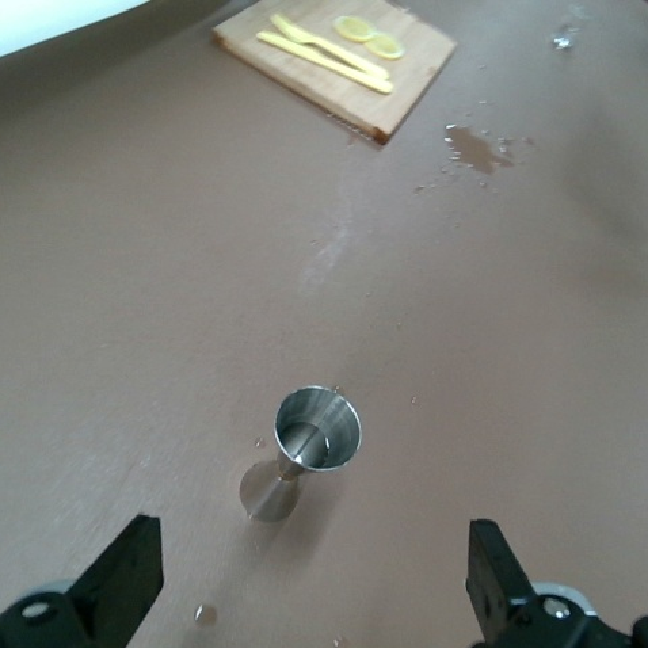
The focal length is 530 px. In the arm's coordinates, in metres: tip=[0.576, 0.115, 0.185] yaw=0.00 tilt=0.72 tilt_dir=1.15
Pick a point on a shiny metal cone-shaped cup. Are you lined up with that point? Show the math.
Shiny metal cone-shaped cup: at (316, 430)
Going straight down, the gripper lands at: (228, 593)
Error right in the image ≈ 0.030 m
Error up in the image ≈ 0.078 m
Image right, in the arm's axes = (cos(yaw), sin(yaw)) = (cos(0.00), sin(0.00)) = (1.000, 0.000)
Image up, in the arm's axes = (-sin(yaw), cos(yaw)) = (0.000, 1.000)
Move = error right · image right + error up · image up = 0.030 · (1.000, 0.000) + 0.078 · (0.000, 1.000) = (0.030, 0.078) m
New position = tip + move = (0.576, 0.115) + (0.030, 0.078) = (0.606, 0.193) m
Length of the move = √(0.030² + 0.078²) = 0.084 m
Lined up (within 0.02 m)? 0.084 ≥ 0.02, so no
